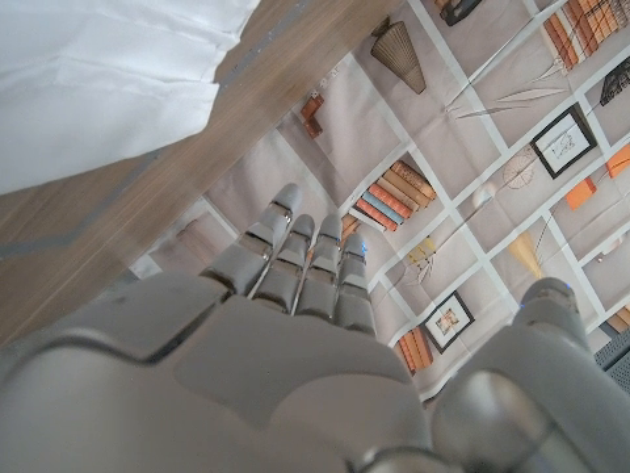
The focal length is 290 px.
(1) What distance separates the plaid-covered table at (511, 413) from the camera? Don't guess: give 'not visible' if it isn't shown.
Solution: not visible
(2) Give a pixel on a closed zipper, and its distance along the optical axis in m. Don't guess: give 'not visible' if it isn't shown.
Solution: not visible
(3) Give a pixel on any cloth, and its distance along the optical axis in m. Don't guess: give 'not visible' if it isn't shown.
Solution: (59, 84), 0.153 m
